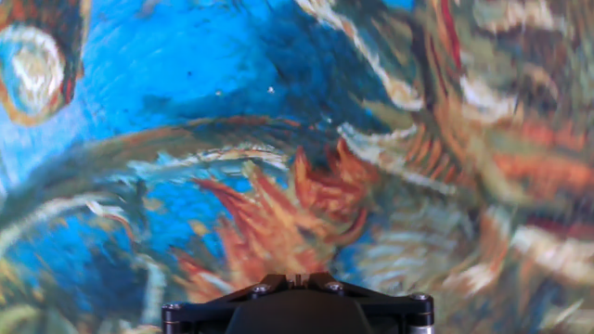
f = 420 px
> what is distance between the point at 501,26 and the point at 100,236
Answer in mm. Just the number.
310
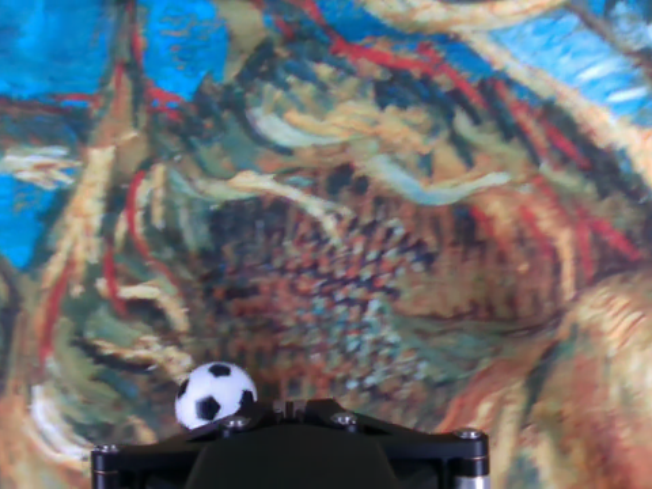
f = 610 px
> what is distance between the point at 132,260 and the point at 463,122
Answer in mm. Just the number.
166
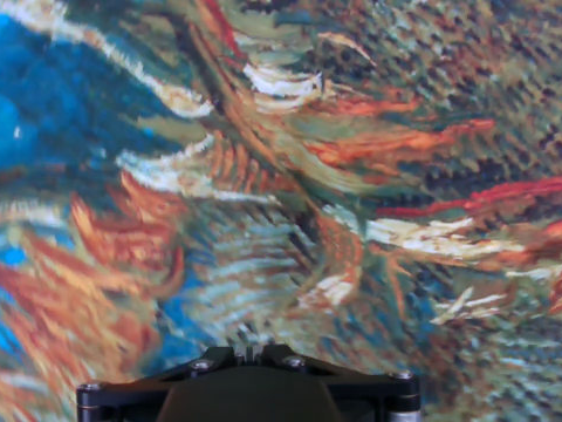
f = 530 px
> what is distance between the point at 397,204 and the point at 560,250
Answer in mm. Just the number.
107
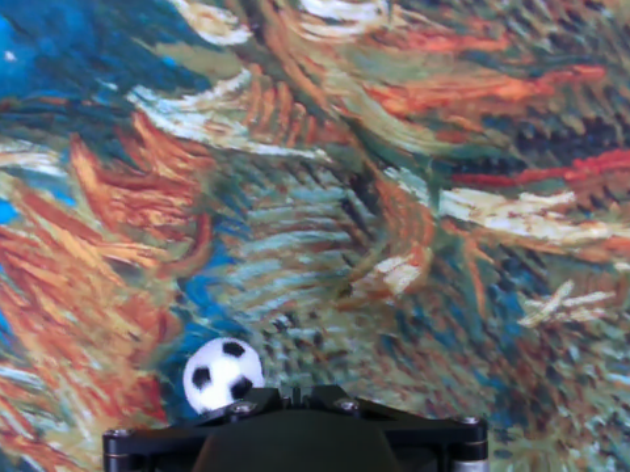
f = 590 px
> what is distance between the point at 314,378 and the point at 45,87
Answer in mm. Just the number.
179
